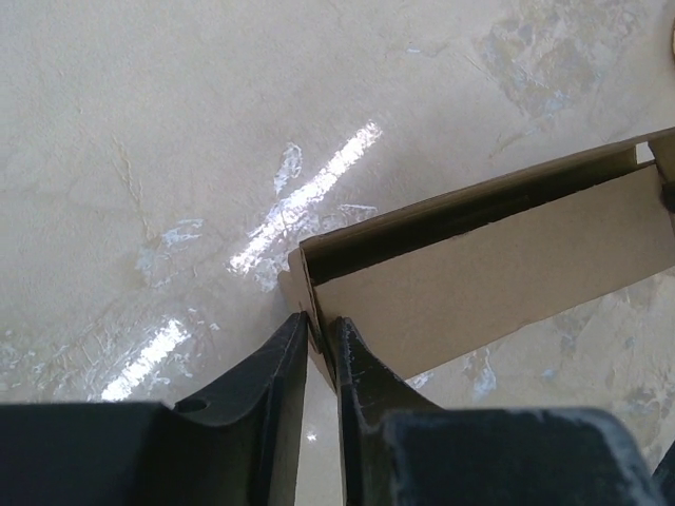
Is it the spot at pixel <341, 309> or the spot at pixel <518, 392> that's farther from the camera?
the spot at pixel <518, 392>
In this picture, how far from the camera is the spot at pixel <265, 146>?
about 0.252 m
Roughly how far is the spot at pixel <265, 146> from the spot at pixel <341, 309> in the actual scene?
about 0.140 m
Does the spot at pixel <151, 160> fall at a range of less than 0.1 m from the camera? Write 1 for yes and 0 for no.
0
